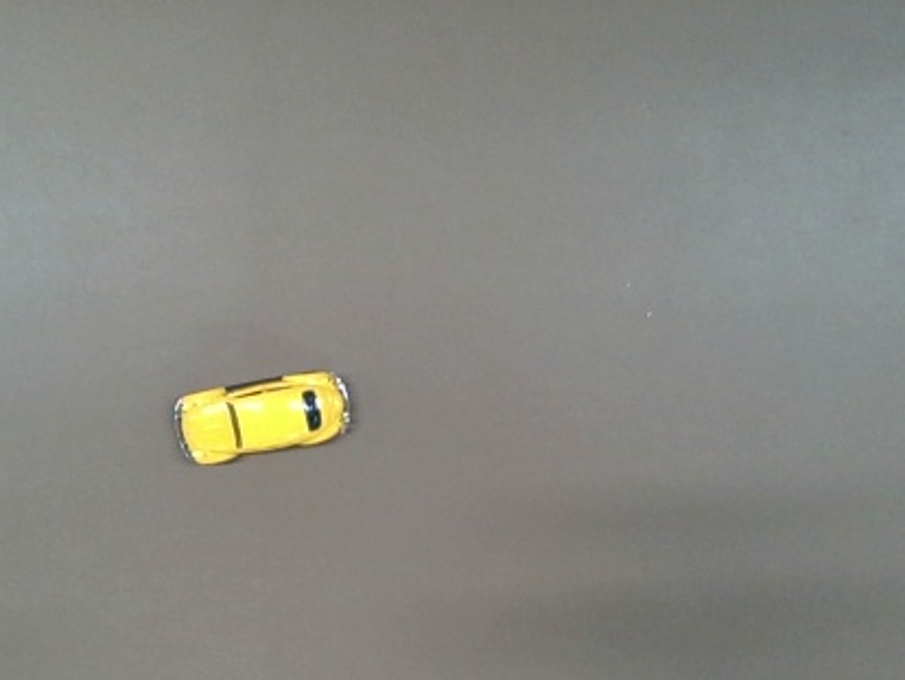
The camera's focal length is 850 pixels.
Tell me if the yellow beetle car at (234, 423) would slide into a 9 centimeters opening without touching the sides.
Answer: Yes.
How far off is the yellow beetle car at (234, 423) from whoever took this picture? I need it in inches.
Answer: 20.9 inches.
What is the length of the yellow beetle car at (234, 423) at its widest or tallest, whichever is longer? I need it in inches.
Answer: 4.4 inches.
